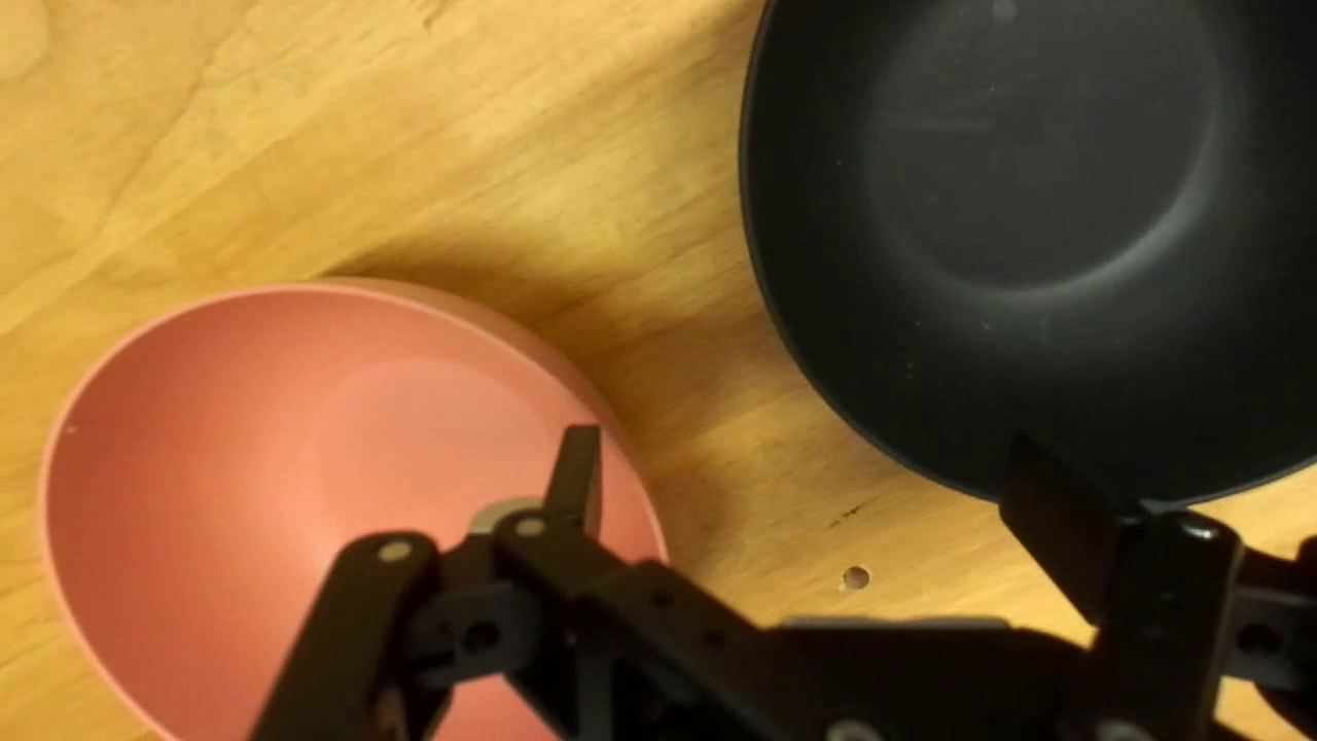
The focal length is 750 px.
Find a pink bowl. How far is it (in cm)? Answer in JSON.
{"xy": [257, 443], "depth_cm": 25.5}
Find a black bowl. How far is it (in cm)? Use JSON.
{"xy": [1029, 341], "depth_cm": 23.0}
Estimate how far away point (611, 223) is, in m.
0.23
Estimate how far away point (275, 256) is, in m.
0.24
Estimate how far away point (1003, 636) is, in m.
0.09
